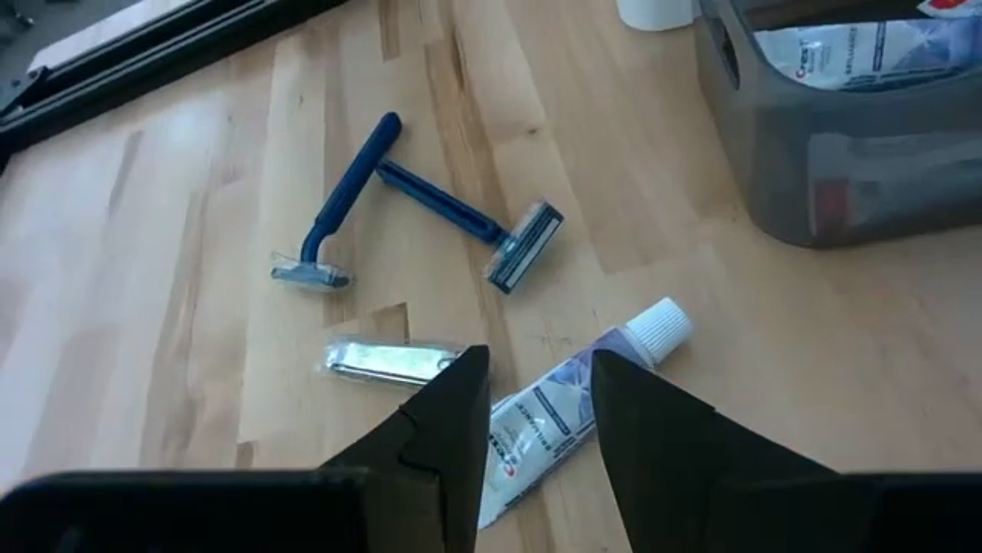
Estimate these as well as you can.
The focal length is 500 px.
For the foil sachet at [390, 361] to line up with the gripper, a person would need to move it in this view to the right.
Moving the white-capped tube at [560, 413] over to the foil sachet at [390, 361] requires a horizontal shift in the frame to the left.
